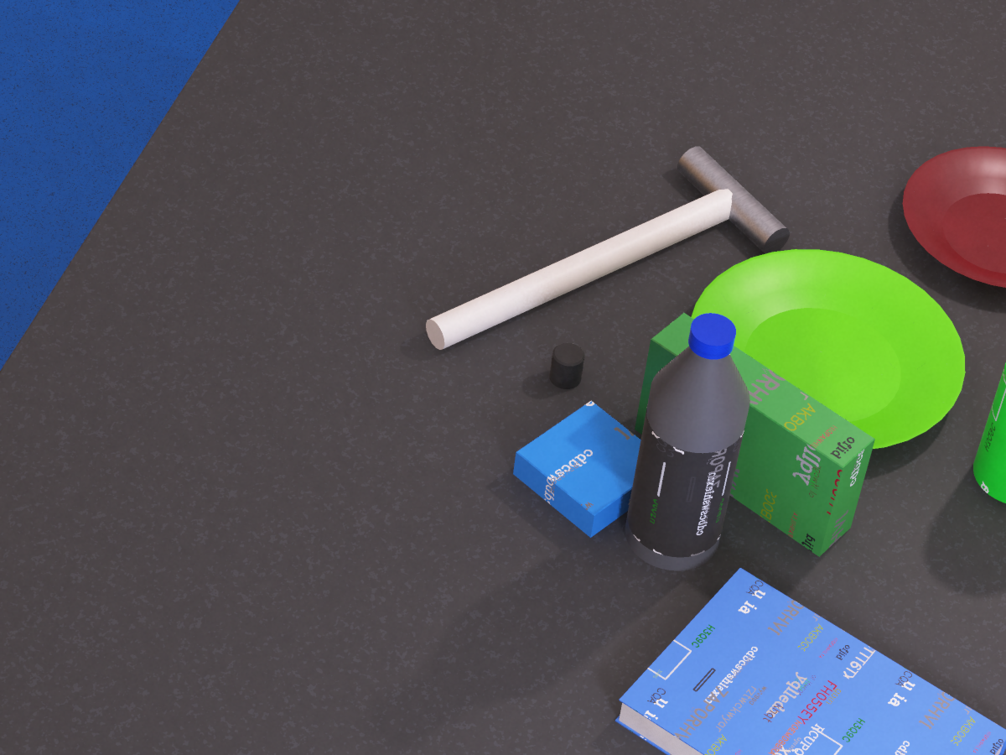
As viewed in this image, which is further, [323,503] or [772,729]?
[323,503]

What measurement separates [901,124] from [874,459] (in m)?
0.381

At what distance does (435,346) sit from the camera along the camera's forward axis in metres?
2.032

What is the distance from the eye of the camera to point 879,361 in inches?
81.00

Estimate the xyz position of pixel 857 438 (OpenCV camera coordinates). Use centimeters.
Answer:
(24.5, 4.2, 187.3)

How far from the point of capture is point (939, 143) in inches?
88.29

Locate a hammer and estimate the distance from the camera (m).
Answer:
(620, 251), 2.088 m

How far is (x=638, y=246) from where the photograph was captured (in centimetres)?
209.6

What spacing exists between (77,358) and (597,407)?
15.17 inches

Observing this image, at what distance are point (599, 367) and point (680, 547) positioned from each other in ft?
0.661

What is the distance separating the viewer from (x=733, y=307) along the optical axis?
207.1cm

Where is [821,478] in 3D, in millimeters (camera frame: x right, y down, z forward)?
(221, 70, 1875)

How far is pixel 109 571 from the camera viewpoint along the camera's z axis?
6.106 ft

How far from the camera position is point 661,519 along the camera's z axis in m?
1.869

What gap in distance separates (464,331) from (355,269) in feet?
0.374

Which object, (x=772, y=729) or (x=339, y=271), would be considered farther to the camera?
(x=339, y=271)

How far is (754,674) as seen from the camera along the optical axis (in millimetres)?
1817

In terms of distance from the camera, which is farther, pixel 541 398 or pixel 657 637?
pixel 541 398

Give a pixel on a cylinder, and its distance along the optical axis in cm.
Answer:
(567, 366), 199.5 cm
